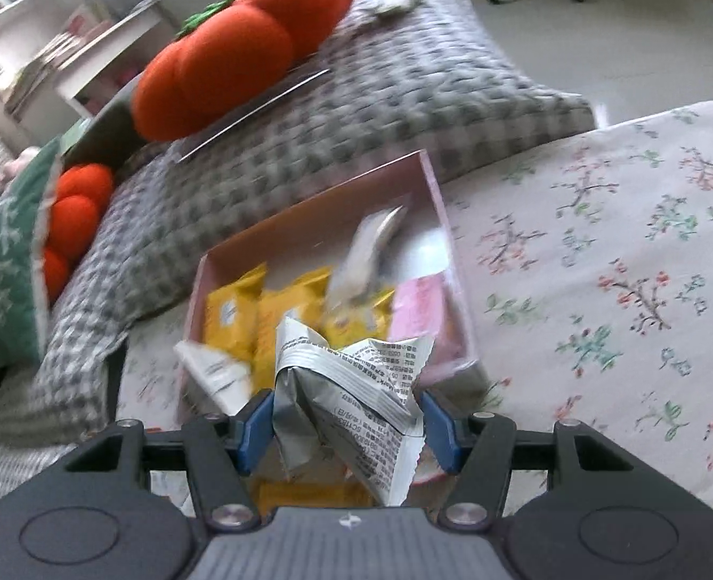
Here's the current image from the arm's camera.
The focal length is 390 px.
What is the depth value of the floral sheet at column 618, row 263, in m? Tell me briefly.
The depth is 0.237 meters.
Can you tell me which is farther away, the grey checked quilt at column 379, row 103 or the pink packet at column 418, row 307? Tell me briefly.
It's the grey checked quilt.
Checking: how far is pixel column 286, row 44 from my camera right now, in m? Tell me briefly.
Estimated at 0.377 meters.
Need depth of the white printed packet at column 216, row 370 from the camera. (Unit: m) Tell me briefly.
0.272 meters, roughly.
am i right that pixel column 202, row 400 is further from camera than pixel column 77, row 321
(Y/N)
N
